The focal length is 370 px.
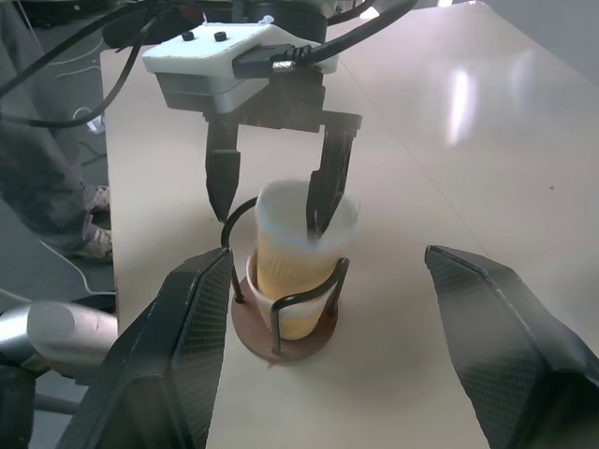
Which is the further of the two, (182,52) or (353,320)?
(353,320)

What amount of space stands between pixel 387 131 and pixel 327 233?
350mm

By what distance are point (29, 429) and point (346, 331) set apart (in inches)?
14.36

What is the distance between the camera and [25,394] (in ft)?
1.346

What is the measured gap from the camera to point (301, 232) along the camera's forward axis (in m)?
0.232

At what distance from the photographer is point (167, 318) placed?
67 millimetres

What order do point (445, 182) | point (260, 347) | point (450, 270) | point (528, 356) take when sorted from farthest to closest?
point (445, 182)
point (260, 347)
point (450, 270)
point (528, 356)

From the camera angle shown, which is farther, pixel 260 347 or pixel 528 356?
pixel 260 347

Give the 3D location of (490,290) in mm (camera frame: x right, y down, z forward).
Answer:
(39, 13, 73)

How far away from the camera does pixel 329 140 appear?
0.193 m

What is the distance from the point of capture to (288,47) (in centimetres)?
14.1

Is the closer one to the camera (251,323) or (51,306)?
(251,323)

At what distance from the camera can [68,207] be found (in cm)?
102.7

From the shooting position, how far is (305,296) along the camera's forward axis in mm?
249

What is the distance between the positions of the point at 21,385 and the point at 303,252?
39.2 centimetres

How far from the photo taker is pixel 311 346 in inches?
13.53

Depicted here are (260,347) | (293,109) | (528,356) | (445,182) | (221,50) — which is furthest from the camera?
(445,182)

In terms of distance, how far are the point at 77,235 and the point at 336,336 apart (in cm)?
103.5

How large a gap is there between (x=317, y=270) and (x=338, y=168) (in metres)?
0.080

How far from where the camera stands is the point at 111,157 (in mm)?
501

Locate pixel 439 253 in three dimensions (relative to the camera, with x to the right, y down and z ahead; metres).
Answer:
(0.038, 0.008, 0.097)

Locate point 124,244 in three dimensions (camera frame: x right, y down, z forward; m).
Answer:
(-0.193, 0.023, 0.415)

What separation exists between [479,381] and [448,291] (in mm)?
22
